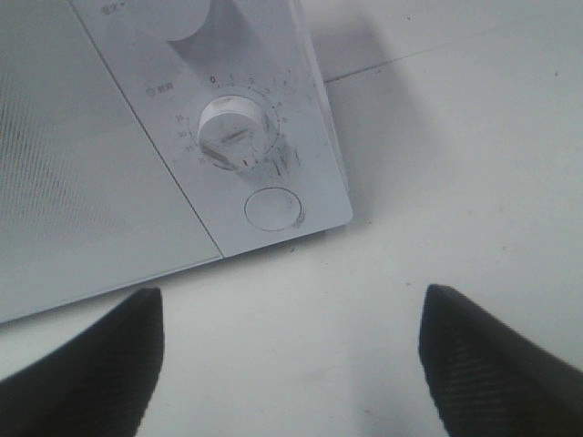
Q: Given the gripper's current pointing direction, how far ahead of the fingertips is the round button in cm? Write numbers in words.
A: sixteen centimetres
